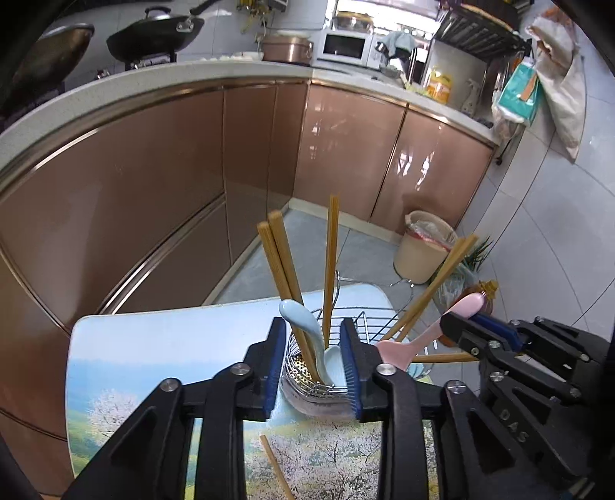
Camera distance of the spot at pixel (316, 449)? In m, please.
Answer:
It's about 0.226 m away.
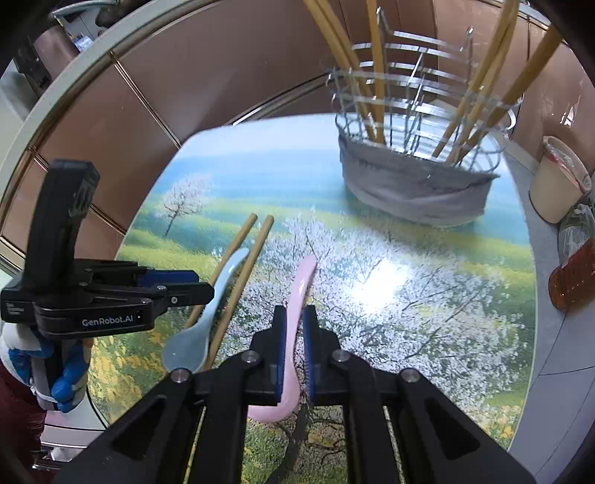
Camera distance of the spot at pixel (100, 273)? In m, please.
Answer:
It's about 0.139 m away.
